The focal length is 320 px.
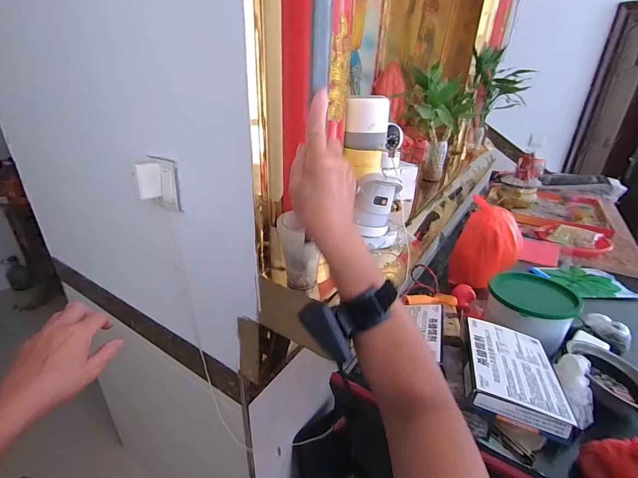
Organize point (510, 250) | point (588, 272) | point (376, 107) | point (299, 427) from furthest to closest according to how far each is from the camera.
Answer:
point (299, 427)
point (588, 272)
point (510, 250)
point (376, 107)

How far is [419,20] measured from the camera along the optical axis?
1.76 meters

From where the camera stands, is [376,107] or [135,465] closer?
[376,107]

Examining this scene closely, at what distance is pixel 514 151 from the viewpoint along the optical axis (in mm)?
2079

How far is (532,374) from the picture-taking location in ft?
1.38

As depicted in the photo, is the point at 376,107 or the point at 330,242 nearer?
the point at 330,242

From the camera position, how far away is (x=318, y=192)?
317mm

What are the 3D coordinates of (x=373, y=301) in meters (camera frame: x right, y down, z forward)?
(0.057, 0.065, 0.327)

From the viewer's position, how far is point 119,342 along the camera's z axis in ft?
1.32

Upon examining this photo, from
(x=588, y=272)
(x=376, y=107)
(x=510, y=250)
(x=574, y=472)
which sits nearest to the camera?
(x=574, y=472)

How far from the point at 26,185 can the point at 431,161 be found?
121.2 cm

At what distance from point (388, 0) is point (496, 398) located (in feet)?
5.55

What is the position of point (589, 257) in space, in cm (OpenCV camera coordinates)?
(71.3, 5.0, 83.5)

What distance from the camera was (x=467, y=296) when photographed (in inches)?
25.82

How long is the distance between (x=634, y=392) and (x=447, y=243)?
0.51 m

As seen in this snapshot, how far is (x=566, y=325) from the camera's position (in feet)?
1.74

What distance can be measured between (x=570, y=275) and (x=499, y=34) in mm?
1142

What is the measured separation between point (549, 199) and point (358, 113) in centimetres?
105.9

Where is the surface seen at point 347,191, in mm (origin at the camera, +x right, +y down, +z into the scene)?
(30, -50, 335)

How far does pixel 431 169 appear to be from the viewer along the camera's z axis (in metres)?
1.02

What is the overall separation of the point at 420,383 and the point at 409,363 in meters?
0.02

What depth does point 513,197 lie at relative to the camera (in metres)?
1.12

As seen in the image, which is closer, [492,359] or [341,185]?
[341,185]
